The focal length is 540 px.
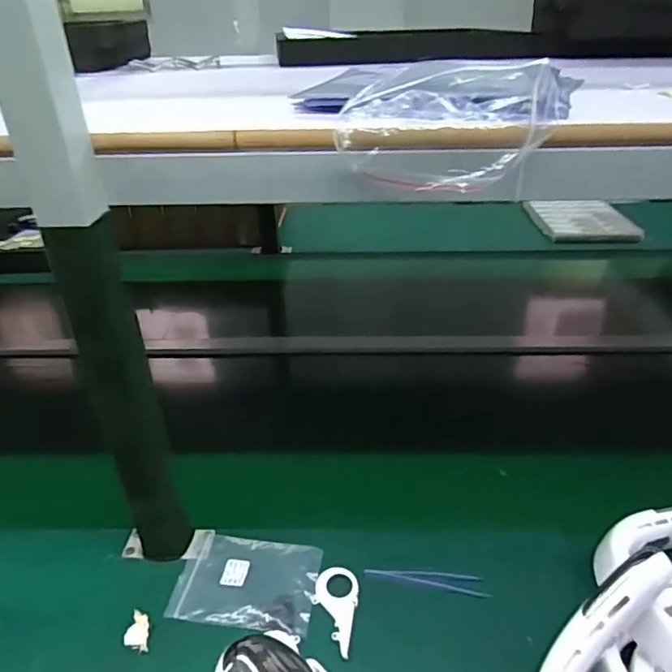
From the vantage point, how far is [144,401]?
1.735ft

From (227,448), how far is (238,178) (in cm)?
104.3

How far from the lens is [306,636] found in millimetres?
534

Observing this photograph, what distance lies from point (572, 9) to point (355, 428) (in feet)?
3.19

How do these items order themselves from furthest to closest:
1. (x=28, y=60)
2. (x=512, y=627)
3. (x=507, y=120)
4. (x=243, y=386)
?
(x=243, y=386), (x=512, y=627), (x=507, y=120), (x=28, y=60)

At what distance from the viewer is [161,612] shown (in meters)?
0.56

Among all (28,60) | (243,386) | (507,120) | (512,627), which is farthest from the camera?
(243,386)

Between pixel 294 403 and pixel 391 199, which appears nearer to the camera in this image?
pixel 391 199

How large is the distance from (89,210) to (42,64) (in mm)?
103

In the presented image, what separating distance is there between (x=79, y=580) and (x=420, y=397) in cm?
92.3

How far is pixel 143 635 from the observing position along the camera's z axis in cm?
53.8

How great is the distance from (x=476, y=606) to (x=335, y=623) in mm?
144

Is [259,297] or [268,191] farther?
[259,297]

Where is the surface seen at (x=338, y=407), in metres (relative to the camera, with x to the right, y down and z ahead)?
(0.005, 0.188, 1.411)

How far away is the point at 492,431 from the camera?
4.286 ft

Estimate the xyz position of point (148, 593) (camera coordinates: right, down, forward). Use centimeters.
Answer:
(-20.2, 27.7, 57.8)

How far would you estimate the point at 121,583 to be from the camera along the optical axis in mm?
591

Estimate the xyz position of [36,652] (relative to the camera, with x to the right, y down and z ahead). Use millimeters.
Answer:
(-298, 315, 536)

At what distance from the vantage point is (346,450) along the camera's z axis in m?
1.35

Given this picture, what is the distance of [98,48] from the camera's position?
93.5cm

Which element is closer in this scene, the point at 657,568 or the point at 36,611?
the point at 657,568

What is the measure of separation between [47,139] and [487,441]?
45.77 inches

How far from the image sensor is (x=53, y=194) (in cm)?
39.9
